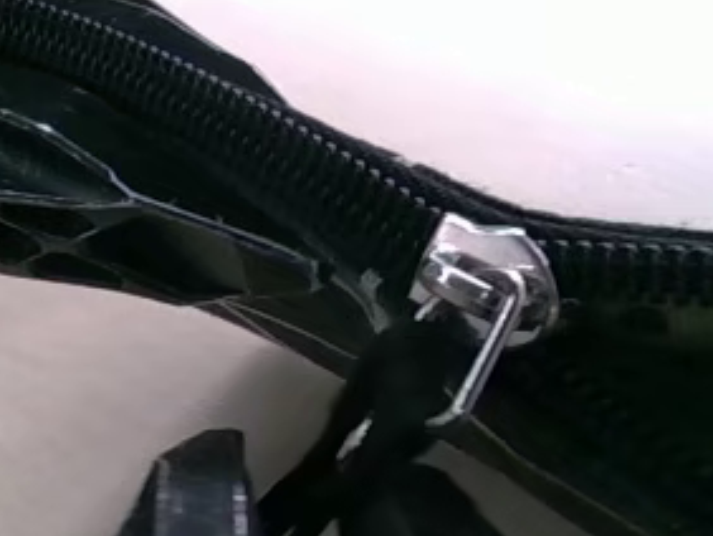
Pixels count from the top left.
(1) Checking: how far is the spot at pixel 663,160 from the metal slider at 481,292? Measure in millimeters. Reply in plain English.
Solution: From the spot at pixel 663,160 to the metal slider at 481,292 it is 174 millimetres.
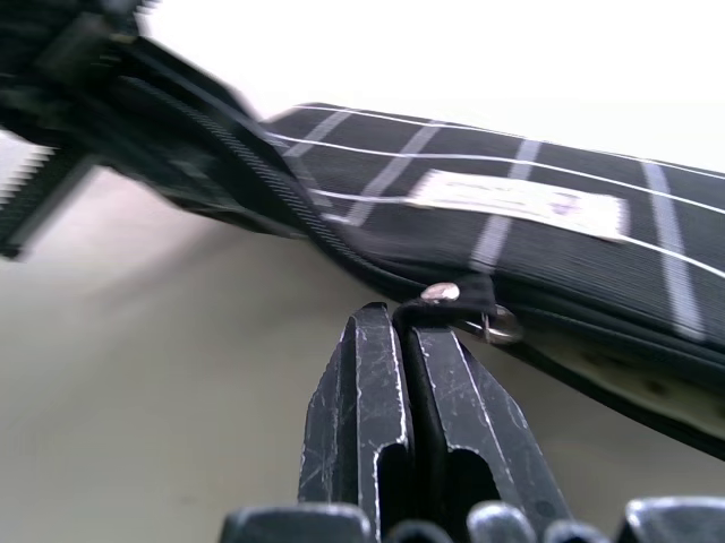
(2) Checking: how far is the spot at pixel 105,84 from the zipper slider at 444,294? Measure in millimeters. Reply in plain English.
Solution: From the spot at pixel 105,84 to the zipper slider at 444,294 it is 103 millimetres.
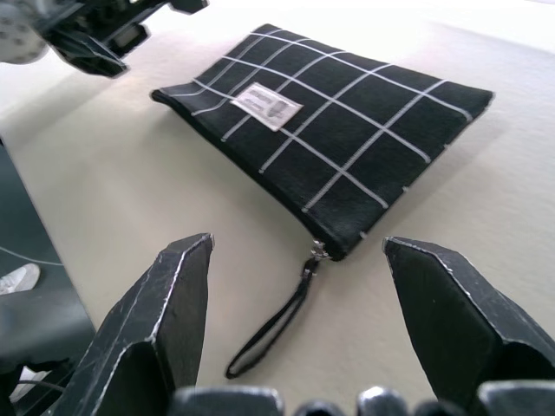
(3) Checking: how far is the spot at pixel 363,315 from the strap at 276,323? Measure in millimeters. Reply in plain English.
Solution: From the spot at pixel 363,315 to the strap at 276,323 it is 41 millimetres.
